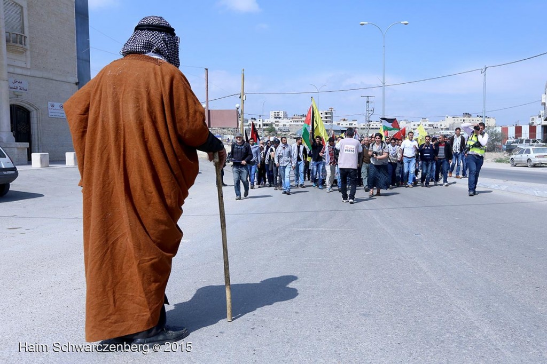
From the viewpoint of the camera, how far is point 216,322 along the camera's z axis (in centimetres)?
360

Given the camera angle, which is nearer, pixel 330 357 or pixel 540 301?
pixel 330 357

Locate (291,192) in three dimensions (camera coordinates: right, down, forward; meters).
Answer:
(0.59, 0.34, 15.47)

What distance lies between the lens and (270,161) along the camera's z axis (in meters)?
17.5

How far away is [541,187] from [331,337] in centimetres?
1293

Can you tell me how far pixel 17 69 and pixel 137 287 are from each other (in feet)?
80.9

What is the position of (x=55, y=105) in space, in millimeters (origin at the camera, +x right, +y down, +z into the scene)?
(-12063, -4208, 25891)

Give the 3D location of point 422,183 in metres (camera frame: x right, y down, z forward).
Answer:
(5.42, 0.05, 17.06)

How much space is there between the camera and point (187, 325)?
355 centimetres

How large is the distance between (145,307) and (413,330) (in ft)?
6.35

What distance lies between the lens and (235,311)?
3.85 meters

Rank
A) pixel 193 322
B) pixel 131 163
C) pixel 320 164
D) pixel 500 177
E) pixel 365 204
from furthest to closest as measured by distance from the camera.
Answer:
1. pixel 500 177
2. pixel 320 164
3. pixel 365 204
4. pixel 193 322
5. pixel 131 163

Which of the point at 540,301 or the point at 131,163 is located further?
the point at 540,301

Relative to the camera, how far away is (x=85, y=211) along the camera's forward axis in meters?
3.08

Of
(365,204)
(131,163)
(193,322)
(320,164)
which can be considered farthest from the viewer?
(320,164)

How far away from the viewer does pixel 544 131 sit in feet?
212

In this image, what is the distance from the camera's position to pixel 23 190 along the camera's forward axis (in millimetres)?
13570

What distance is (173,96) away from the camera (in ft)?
9.89

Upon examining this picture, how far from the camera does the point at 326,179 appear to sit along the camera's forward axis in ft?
54.7

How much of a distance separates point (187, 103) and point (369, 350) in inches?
79.7

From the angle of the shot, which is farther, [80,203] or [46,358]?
[80,203]

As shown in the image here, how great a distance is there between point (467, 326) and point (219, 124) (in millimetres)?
36512

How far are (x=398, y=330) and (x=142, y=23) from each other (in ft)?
9.49
